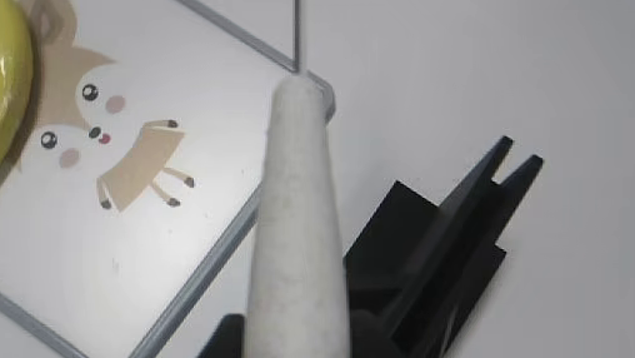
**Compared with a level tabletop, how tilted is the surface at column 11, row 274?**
~1°

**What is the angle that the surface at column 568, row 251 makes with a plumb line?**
~90°

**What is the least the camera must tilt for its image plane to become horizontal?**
~18°

